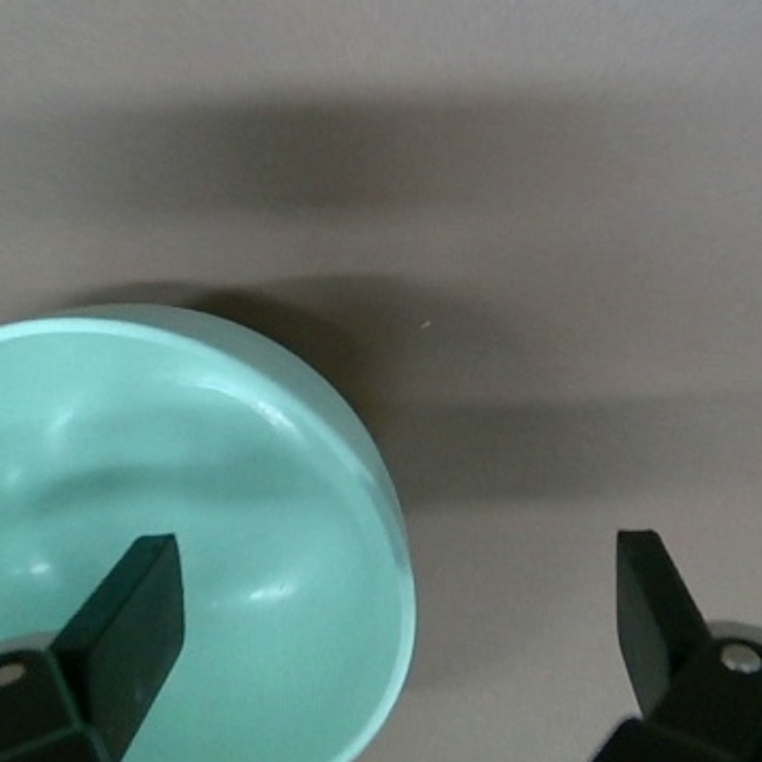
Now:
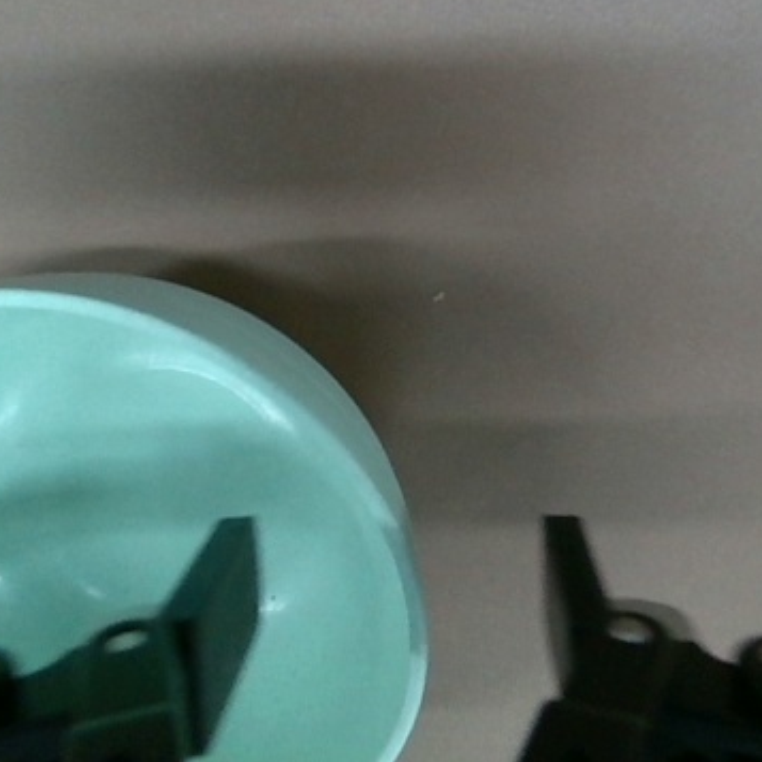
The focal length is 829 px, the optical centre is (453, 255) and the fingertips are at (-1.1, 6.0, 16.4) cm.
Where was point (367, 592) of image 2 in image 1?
[362, 578]
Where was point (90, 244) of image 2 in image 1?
[128, 279]
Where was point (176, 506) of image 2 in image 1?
[198, 504]
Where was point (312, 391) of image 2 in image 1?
[322, 402]
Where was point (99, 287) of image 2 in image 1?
[138, 314]
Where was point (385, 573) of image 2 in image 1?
[379, 561]
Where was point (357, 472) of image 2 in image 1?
[358, 473]
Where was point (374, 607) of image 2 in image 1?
[367, 592]
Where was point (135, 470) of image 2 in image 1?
[162, 471]
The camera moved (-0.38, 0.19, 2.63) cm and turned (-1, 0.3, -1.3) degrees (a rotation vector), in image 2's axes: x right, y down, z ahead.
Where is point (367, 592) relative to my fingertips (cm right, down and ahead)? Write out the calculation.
Same point in image 1: (362, 578)
Lens distortion: small
Without the rotation = (362, 578) rotated by (1, -0.3, 1.3) degrees = (351, 559)
Shift in y = 559 - 592 = -33 px
Pixels from centre = 559 - 255 = 304 px
Depth = (focal length × move down - pixels from centre × move ahead) / shift = (829 × 0.19 - 304 × 2.63) / (-33) = (157.51 - 799.52) / (-33) = -642.01 / (-33) = 19.5 cm
Right of the camera = (x - centre x) × depth / focal length = (367 - 453) × 19.5 / 829 = -2.0 cm
Down from the camera = (y - centre y) × depth / focal length = (592 - 255) × 19.5 / 829 = 7.9 cm
From the fingertips = (right, down, depth) - fingertips = (-2.0, 7.9, 19.5) - (-1.1, 6.0, 16.4) = (-0.9, 1.9, 3.1) cm
Between the fingers? no
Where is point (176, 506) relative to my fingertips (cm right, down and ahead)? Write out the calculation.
Same point in image 1: (198, 504)
Lens distortion: small
Without the rotation = (198, 504) rotated by (1, -0.3, 1.3) degrees = (189, 483)
Shift in y = 483 - 506 = -23 px
Pixels from centre = 483 - 255 = 228 px
Depth = (focal length × move down - pixels from centre × move ahead) / shift = (829 × 0.19 - 228 × 2.63) / (-23) = (157.51 - 599.64) / (-23) = -442.13 / (-23) = 19.2 cm
Right of the camera = (x - centre x) × depth / focal length = (176 - 453) × 19.2 / 829 = -6.4 cm
Down from the camera = (y - centre y) × depth / focal length = (506 - 255) × 19.2 / 829 = 5.8 cm
From the fingertips = (right, down, depth) - fingertips = (-6.4, 5.8, 19.2) - (-1.1, 6.0, 16.4) = (-5.3, -0.2, 2.8) cm
Between the fingers? no
